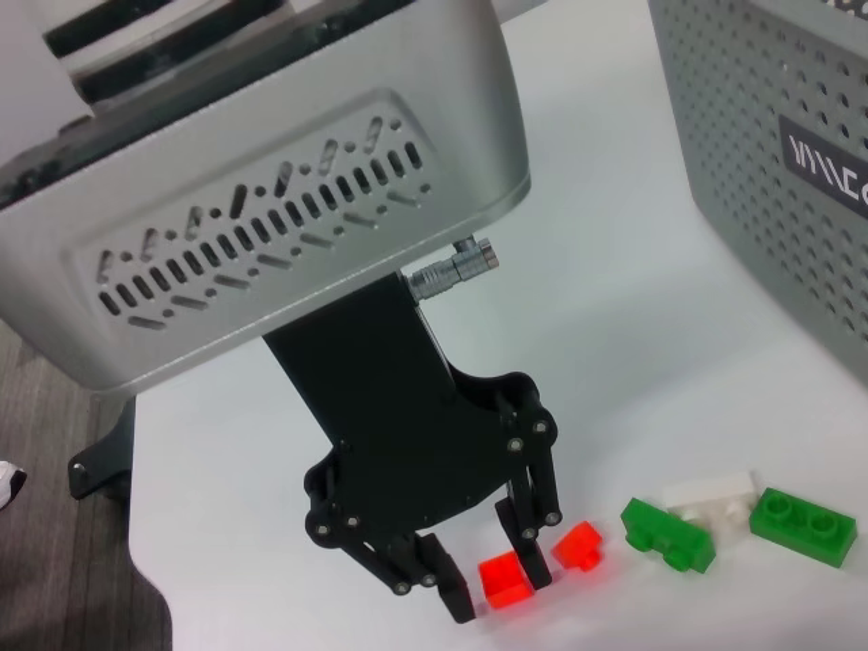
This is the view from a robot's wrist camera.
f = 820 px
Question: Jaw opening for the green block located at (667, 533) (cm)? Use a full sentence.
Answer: The physical width of the green block located at (667, 533) comes out to 1.5 cm.

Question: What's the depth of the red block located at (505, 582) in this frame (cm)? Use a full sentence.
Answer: The distance between the lens and the red block located at (505, 582) is 30.5 cm.

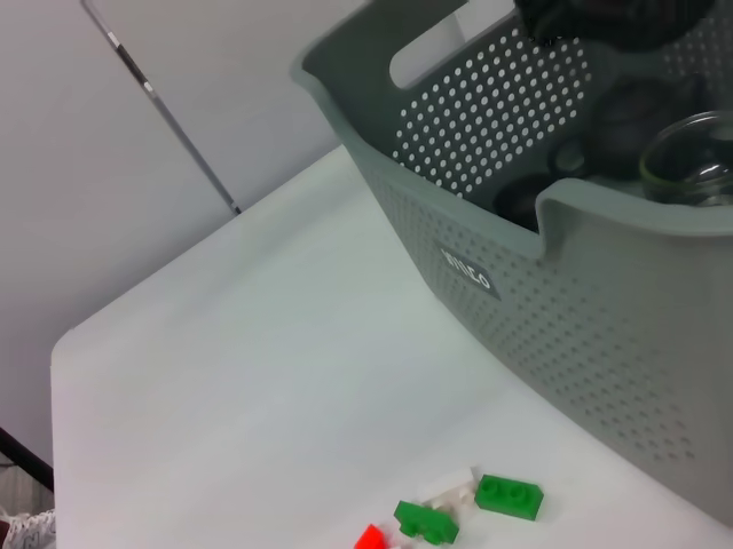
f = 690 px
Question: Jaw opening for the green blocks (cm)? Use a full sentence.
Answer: The physical width of the green blocks comes out to 1.8 cm.

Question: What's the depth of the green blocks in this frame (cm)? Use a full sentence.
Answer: The distance between the lens and the green blocks is 35.3 cm.

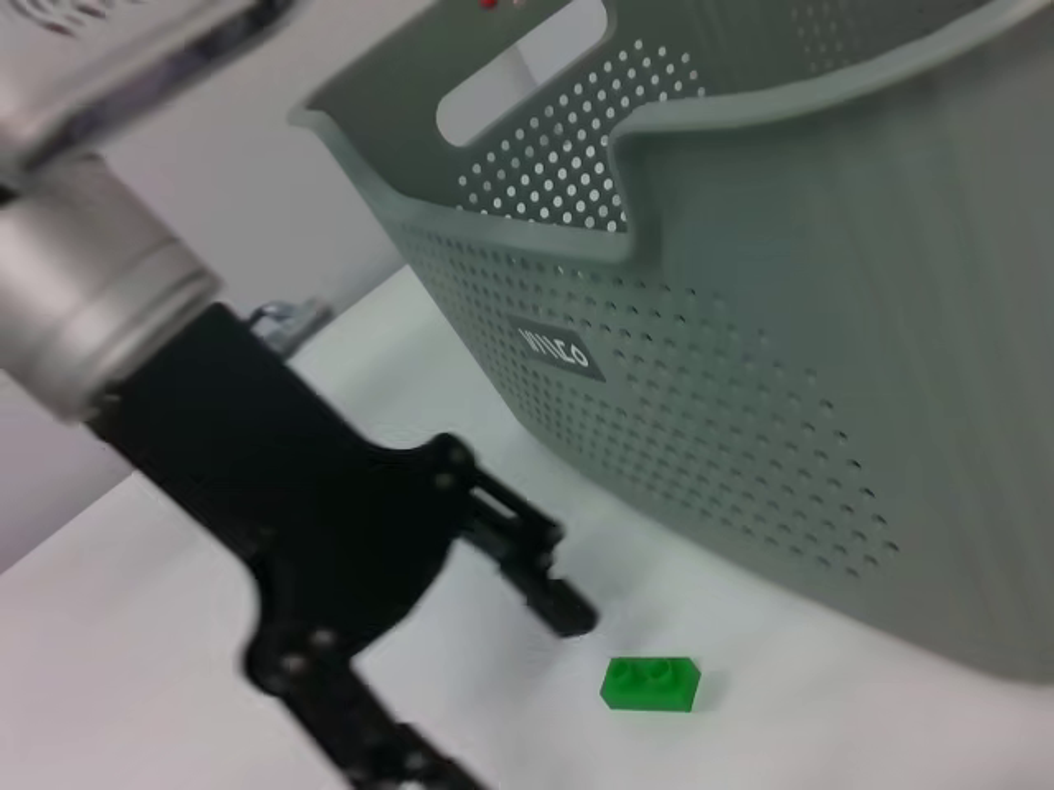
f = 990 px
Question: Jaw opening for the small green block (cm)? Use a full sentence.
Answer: The physical width of the small green block comes out to 1.8 cm.

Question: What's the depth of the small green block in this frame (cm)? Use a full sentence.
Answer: The distance between the lens and the small green block is 33.8 cm.

